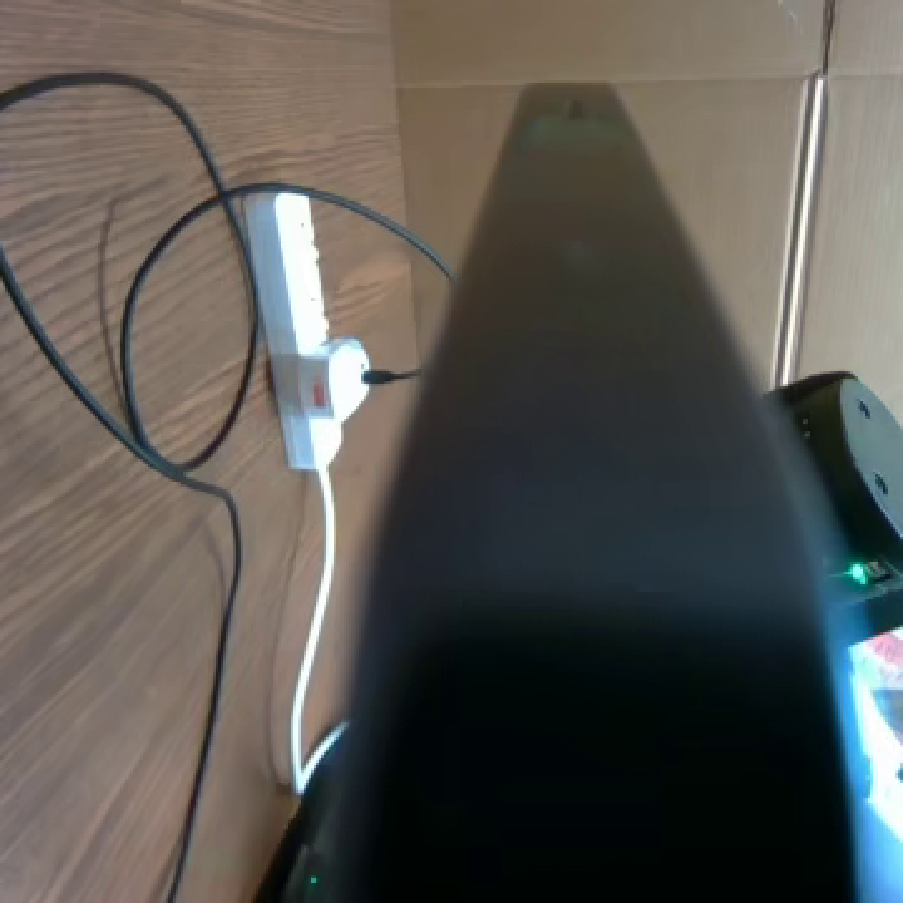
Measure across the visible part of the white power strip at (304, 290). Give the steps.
True size ≈ 19.3 cm
Edges: (286, 194), (335, 453)
Apparent size = sqrt((335 - 286)^2 + (453 - 194)^2) = 264 px
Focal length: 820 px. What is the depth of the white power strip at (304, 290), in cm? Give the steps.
Depth = focal length * true size / apparent size = 820 * 19.3 / 264 = 59.9 cm
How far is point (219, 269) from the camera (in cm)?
50.8
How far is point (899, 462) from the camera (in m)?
0.230
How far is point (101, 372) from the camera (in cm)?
39.6
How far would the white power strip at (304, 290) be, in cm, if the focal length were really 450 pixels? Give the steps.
Depth = focal length * true size / apparent size = 450 * 19.3 / 264 = 32.9 cm
